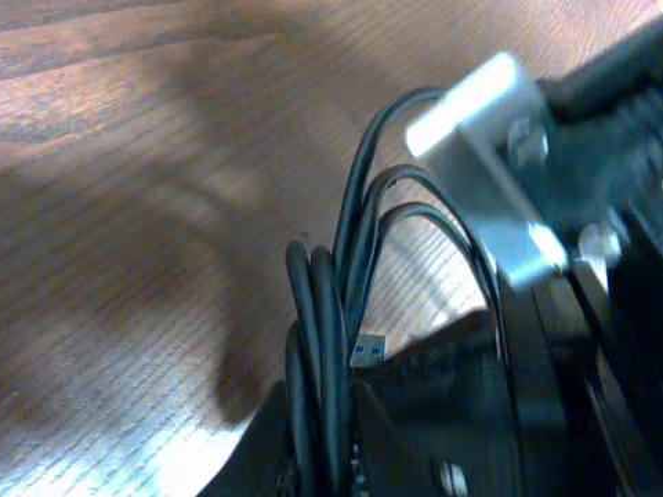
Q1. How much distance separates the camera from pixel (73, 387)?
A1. Looks like 129 millimetres.

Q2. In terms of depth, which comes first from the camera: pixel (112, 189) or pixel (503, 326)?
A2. That's pixel (503, 326).

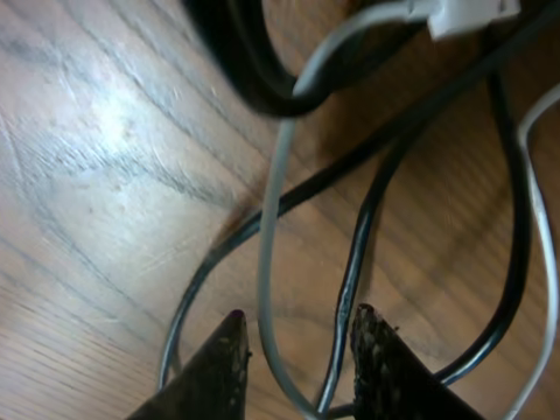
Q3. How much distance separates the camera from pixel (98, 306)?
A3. Looks like 159 millimetres.

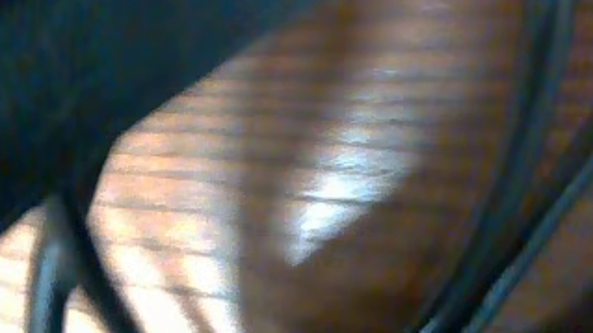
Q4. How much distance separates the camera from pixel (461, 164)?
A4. Looks like 92 millimetres.

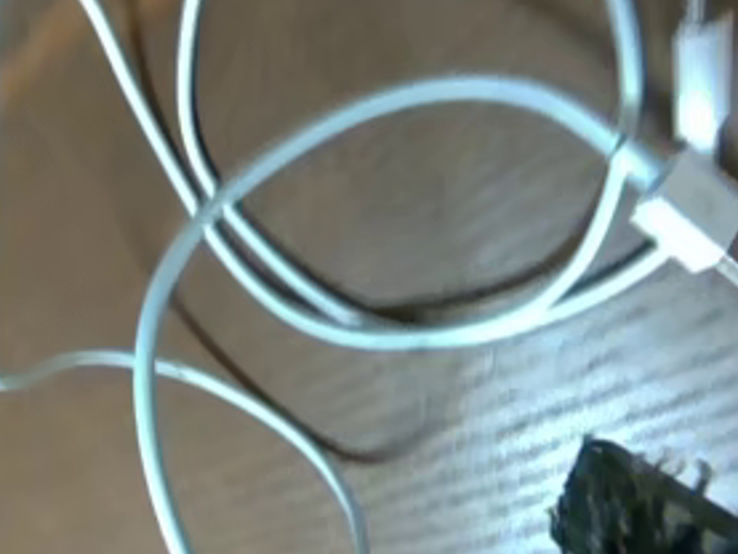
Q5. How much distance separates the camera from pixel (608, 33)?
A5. Looks like 150 millimetres.

